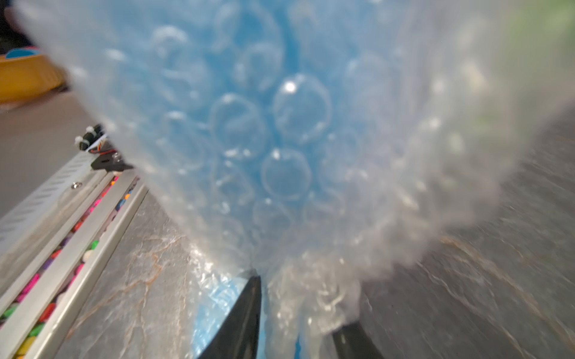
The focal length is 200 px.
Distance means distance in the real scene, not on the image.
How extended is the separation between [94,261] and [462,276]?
0.926 feet

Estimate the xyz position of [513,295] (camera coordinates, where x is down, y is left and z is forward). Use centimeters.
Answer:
(7.2, -14.3, 12.8)

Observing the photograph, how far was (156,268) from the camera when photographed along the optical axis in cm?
15.7

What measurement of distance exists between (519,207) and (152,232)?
332 millimetres

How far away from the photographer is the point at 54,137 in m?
0.347

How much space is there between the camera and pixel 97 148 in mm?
284

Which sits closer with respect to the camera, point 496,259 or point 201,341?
point 201,341

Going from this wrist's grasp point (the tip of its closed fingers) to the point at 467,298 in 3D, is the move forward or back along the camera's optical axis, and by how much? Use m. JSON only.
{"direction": "forward", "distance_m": 0.033}

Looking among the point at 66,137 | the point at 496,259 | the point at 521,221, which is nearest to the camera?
the point at 496,259

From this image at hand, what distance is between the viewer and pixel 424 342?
0.114 metres

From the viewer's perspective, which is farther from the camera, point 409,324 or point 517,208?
point 517,208

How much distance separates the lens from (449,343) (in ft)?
0.370

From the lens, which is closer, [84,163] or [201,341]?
[201,341]

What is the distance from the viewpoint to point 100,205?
8.55 inches

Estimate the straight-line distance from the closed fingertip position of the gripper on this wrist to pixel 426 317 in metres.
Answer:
0.093

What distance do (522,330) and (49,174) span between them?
18.89 inches

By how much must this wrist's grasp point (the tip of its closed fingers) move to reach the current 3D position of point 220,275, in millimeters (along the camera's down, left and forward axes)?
(19, 51, 53)

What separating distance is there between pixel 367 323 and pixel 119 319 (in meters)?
0.159

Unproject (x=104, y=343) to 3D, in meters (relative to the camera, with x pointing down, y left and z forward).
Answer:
(0.096, 0.112, 0.123)

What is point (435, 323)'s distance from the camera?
0.120 metres

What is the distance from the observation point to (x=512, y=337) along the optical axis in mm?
113

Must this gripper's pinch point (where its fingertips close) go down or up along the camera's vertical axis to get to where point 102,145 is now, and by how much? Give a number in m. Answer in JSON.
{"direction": "up", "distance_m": 0.089}

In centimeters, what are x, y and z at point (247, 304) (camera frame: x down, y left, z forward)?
(4.8, 1.6, 7.9)

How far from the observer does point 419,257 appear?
149 millimetres

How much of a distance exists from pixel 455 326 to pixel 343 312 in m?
0.098

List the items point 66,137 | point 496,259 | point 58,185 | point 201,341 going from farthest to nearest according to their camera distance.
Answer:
1. point 66,137
2. point 58,185
3. point 496,259
4. point 201,341

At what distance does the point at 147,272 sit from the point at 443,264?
22.1cm
